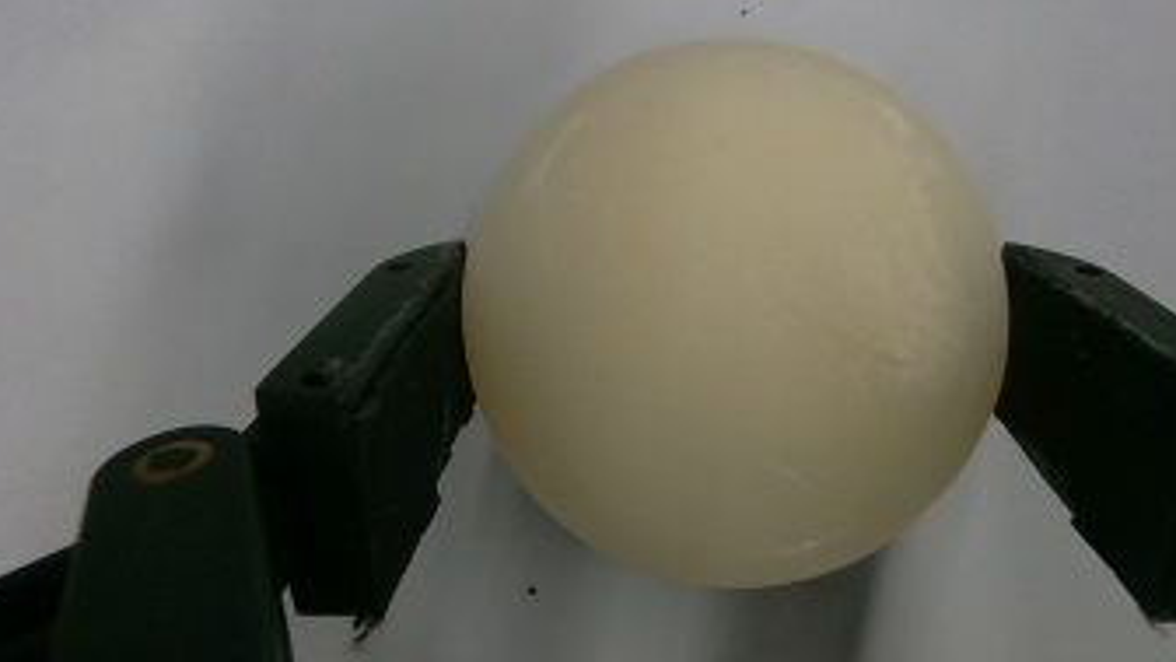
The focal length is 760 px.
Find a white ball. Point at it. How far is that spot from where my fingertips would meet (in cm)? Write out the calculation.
Where the fingertips would meet: pixel (734, 285), depth ~ 11.2 cm
White ball: pixel (733, 281), depth ~ 7.6 cm
Forward = object depth - fingertip depth = 7.6 - 11.2 = -3.6 cm
Right of the fingertips ~ -0.4 cm
Down from the fingertips ~ -0.3 cm
Distance = sqrt(forward**2 + right**2 + down**2) = sqrt((-3.6)**2 + (-0.4)**2 + (-0.3)**2) = 3.6 cm
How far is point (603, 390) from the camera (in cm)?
7.6
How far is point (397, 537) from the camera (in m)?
0.071
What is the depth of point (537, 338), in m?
0.078
